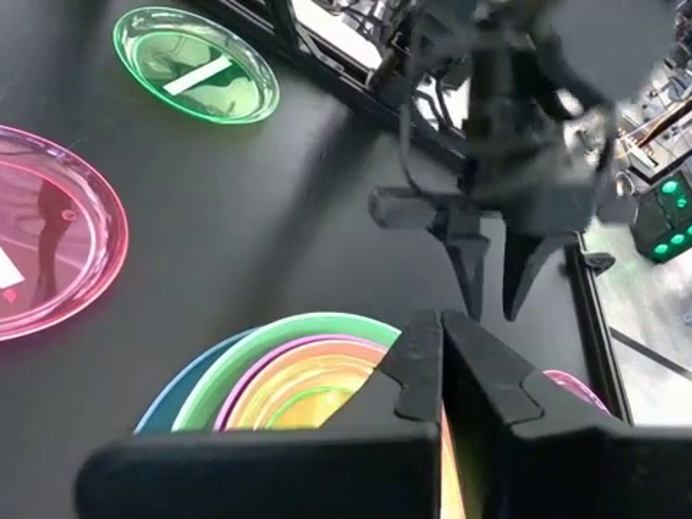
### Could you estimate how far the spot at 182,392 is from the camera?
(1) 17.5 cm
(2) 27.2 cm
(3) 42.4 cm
(2) 27.2 cm

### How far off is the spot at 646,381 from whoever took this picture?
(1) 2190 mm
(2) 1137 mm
(1) 2190 mm

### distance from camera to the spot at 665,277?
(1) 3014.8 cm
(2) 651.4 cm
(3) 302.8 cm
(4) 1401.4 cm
(3) 302.8 cm

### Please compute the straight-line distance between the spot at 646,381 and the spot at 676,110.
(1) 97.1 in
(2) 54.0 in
(1) 97.1 in

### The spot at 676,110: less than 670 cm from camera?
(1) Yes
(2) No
(1) Yes

